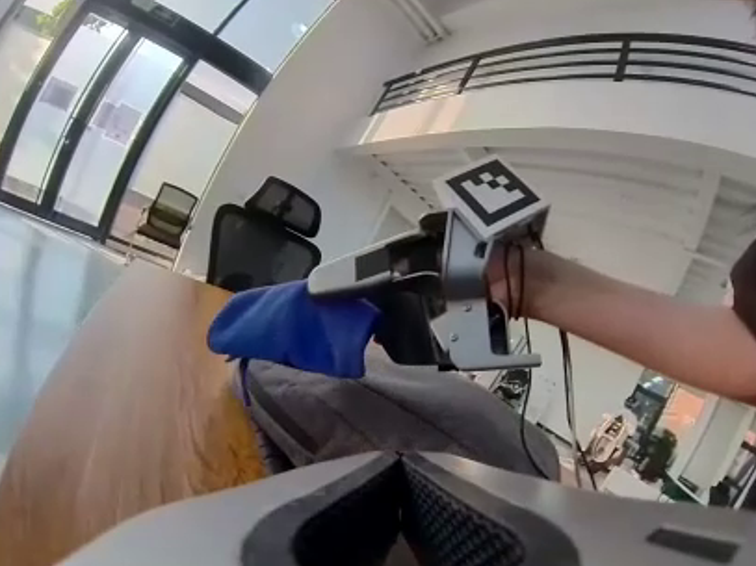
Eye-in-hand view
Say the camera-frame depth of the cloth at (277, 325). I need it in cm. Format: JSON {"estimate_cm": 22.0}
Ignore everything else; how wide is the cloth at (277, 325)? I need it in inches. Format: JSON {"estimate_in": 2.7}
